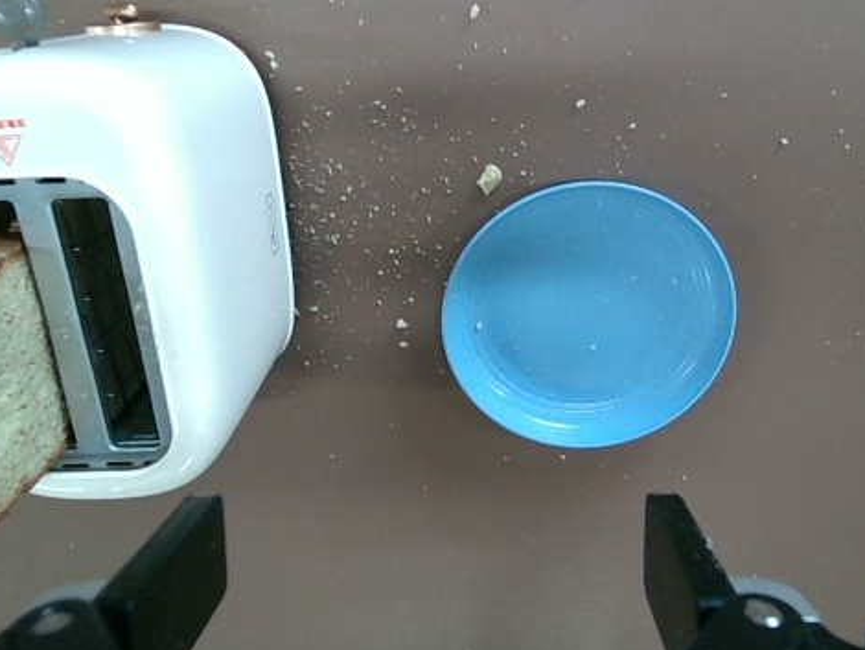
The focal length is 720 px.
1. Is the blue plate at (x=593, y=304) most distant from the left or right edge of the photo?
Left
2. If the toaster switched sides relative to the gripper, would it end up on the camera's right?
Yes
